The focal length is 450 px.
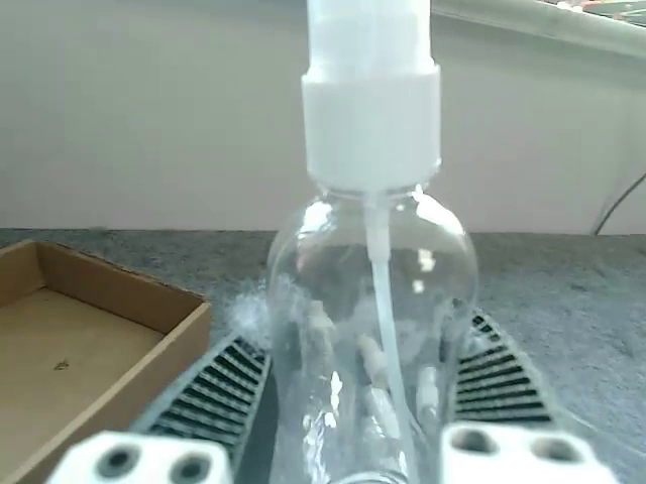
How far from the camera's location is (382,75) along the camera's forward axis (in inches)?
3.03

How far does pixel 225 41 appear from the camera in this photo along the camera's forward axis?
0.402 metres

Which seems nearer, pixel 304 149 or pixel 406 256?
pixel 406 256

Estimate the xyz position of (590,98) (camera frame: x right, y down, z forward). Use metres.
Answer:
(0.320, -0.171, 0.545)

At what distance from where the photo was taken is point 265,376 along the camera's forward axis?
100 mm

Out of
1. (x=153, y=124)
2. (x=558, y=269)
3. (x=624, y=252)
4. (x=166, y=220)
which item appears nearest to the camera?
(x=153, y=124)

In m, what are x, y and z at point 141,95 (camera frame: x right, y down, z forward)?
(-0.159, -0.129, 0.403)

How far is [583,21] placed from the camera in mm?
465

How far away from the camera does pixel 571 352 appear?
387 millimetres

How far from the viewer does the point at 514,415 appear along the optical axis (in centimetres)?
7.9

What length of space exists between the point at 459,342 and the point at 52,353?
0.285 meters

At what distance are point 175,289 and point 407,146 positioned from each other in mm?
257

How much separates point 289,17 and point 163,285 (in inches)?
10.32

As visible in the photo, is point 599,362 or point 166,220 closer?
point 599,362

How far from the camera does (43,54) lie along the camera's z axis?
1.205 feet

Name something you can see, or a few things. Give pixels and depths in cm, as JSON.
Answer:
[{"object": "cardboard box", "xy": [102, 334], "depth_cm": 31.4}, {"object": "bottle", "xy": [368, 334], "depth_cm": 9.0}]

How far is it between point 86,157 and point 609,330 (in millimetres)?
508

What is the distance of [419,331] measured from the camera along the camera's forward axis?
9.1 cm
